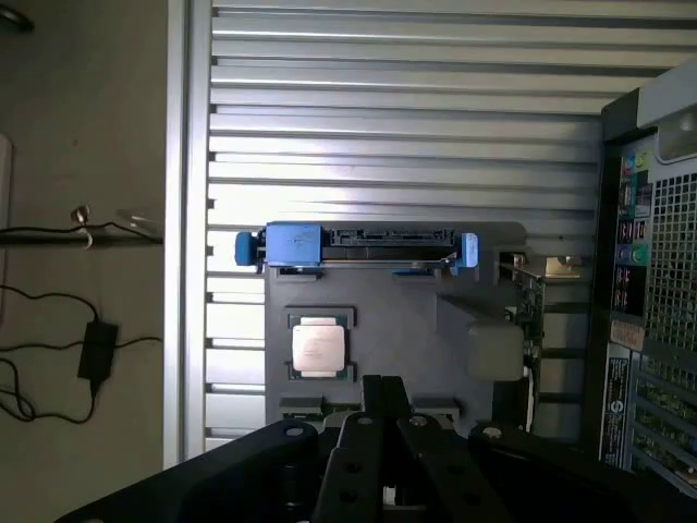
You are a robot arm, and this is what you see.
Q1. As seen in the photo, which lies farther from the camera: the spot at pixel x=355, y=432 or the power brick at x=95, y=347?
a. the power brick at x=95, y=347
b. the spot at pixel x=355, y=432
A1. a.

